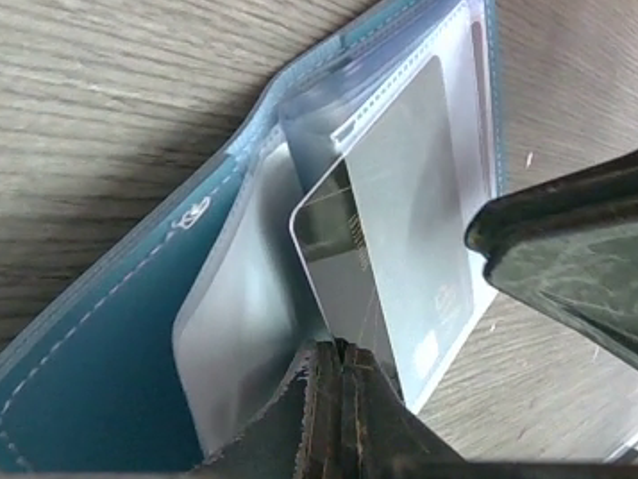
the silver card at (x=406, y=227) camera depth - 16.0 cm
the surface at (x=293, y=183) distance from viewpoint - 13.4 cm
the surface at (x=127, y=281) to the silver card at (x=406, y=227) straight line - 6.8 cm
depth offset the surface at (x=420, y=120) relative to the surface at (x=127, y=281) - 3.9 cm
the surface at (x=408, y=313) depth value - 16.9 cm
the surface at (x=177, y=42) range from camera - 11.8 cm
direct distance the surface at (x=408, y=313)–the surface at (x=633, y=158) - 6.5 cm
